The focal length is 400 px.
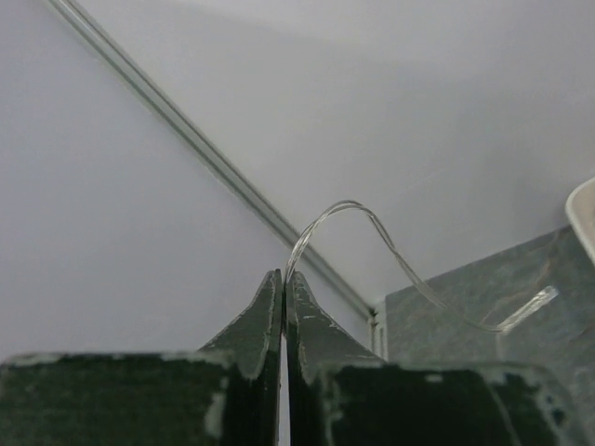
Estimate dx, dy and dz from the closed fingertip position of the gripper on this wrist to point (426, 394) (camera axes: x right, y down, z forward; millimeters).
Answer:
(14, -6, -118)

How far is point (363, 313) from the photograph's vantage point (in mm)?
961

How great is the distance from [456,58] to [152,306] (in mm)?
570

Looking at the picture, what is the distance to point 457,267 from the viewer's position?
85.1 cm

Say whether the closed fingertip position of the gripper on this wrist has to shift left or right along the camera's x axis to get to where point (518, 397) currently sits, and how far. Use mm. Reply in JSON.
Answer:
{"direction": "right", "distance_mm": 21}

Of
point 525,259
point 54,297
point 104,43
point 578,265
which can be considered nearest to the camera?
point 54,297

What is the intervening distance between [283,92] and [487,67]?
1.053ft

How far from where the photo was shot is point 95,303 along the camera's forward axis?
462mm

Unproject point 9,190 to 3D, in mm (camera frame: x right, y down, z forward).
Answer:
(-318, -35, 437)

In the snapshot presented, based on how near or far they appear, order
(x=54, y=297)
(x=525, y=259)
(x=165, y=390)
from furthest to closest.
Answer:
1. (x=525, y=259)
2. (x=54, y=297)
3. (x=165, y=390)

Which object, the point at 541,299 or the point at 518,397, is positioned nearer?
the point at 518,397

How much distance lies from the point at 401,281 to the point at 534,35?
538mm

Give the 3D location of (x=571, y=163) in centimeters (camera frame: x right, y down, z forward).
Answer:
(47.7, -10.3, 70.3)

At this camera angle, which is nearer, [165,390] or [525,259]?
[165,390]

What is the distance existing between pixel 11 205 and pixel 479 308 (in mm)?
748

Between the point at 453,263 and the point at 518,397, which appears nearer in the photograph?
the point at 518,397

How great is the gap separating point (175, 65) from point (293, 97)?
0.663 feet

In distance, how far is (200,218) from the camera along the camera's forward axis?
2.200 ft

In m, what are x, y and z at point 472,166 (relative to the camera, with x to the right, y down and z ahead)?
(0.314, -0.101, 0.726)

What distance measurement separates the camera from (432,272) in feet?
2.919

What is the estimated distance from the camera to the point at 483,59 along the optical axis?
0.611 metres

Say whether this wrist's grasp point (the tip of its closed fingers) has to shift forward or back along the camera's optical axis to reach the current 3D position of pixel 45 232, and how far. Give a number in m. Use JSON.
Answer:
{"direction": "forward", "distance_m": 0.300}

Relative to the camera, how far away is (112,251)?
1.671ft

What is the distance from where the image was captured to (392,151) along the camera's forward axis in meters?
0.724

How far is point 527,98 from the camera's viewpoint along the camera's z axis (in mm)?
641

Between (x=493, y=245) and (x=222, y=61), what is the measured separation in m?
0.635

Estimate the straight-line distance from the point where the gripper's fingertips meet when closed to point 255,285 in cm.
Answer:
57.1
